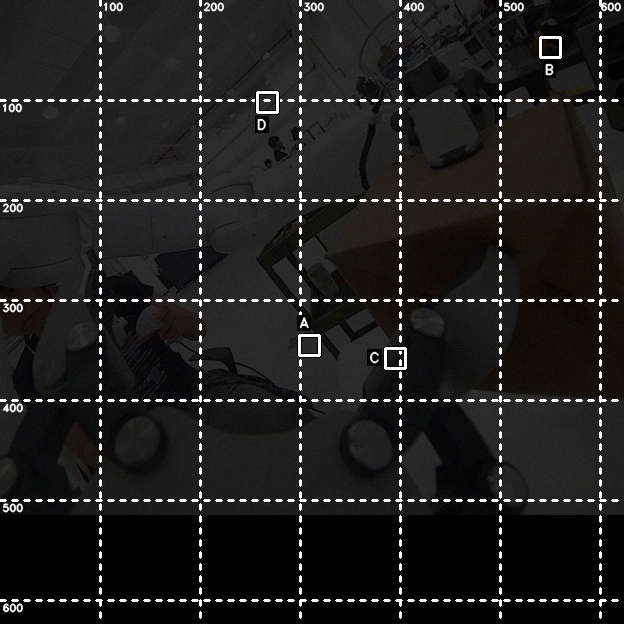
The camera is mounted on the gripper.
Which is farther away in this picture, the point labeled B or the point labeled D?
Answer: Probably the point labeled D.
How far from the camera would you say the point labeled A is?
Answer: Approximately 216 centimeters.
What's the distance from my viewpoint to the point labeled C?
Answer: Maybe 8 centimeters.
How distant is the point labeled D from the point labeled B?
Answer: Looks like 434 centimeters.
